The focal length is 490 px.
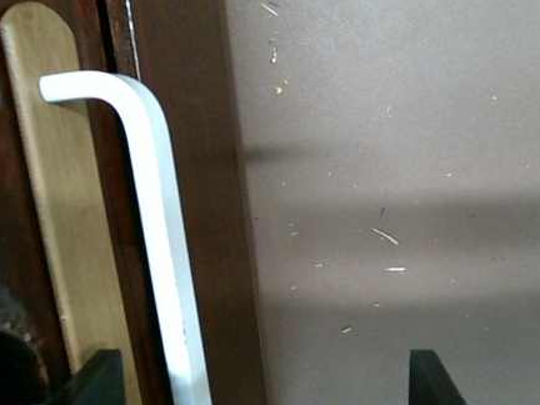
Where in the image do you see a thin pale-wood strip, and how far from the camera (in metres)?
[59, 210], 0.143 metres

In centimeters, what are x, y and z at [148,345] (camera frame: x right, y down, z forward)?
(-4.5, 5.2, 17.8)

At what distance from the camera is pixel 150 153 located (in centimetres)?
13.9

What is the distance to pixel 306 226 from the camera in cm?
29.3

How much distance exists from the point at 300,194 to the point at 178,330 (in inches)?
6.20

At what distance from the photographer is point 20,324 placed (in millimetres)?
130

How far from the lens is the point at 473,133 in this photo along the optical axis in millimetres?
259

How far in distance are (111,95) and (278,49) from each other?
6.22 inches

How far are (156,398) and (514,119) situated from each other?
220mm

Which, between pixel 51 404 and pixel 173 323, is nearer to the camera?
pixel 51 404

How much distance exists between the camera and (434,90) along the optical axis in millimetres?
260

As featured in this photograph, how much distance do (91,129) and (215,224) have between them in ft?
0.30

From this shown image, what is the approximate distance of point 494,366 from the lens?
0.925ft

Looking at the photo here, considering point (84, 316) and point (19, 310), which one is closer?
point (19, 310)

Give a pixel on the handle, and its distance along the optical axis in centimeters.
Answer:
(160, 260), 14.3 centimeters

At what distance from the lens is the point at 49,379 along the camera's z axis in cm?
13.8

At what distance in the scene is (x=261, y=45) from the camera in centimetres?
27.8

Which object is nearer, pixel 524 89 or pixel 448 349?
pixel 524 89

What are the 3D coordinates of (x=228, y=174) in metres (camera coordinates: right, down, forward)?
(-0.023, -0.015, 0.265)
